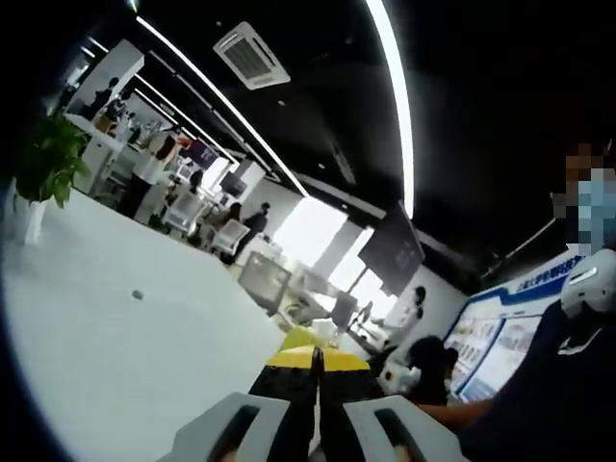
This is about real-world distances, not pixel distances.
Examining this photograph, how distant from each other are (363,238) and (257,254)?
3905 millimetres

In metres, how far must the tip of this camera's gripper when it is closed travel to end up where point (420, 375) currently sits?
0.369

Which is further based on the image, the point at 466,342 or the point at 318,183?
the point at 318,183

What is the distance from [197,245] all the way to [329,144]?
300.8 centimetres

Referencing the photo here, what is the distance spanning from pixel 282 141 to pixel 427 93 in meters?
3.412

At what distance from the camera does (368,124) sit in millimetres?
2285

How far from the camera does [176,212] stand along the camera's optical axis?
214.5cm

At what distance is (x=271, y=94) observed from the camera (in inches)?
100.00

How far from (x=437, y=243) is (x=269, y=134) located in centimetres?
422.3

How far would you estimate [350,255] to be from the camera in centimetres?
503.1

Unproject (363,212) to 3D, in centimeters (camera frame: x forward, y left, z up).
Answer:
(470.5, -106.1, 92.9)

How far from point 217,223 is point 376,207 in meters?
3.186

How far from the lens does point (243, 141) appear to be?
4896 millimetres

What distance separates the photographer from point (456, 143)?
1.563 m

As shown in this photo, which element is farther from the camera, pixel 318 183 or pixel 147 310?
pixel 318 183

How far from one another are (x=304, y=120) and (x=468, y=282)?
450.8 cm

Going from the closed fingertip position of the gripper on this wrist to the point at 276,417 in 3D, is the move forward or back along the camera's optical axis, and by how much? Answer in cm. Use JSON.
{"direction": "back", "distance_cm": 7.8}

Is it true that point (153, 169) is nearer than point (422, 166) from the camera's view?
Yes

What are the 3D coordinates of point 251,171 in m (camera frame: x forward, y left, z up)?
(5.827, 2.102, 2.502)

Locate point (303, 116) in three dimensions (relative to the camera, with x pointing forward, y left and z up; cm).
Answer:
(281.5, 24.5, 220.7)

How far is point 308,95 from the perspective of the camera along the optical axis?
88.66 inches

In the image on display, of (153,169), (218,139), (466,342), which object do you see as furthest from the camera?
(218,139)

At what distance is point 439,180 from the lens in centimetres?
228.3

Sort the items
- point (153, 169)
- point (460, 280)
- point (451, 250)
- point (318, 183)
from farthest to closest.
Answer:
point (318, 183)
point (460, 280)
point (451, 250)
point (153, 169)

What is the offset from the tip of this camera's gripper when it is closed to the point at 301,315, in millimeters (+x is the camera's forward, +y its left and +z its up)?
(2289, 203, -730)

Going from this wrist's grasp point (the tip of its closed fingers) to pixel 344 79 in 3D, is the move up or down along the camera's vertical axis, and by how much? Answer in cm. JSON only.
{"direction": "up", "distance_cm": 200.6}

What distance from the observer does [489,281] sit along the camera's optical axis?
8.979 feet
